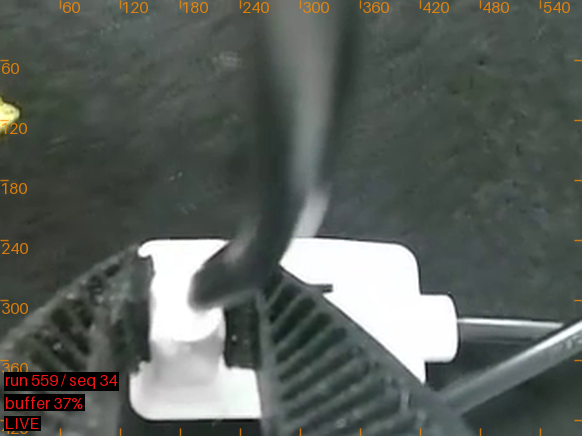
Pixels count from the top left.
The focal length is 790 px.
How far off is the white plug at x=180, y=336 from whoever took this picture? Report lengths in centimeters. Around 12.1 centimetres.
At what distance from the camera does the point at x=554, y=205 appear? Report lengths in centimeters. Around 15.6 centimetres.
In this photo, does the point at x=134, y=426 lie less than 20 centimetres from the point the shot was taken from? Yes.
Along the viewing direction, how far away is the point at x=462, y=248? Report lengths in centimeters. Around 15.3 centimetres.
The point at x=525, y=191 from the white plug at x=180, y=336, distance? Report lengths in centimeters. Around 7.5 centimetres.
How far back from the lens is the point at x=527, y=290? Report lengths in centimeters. Around 15.3 centimetres.
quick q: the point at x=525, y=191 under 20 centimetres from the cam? Yes.
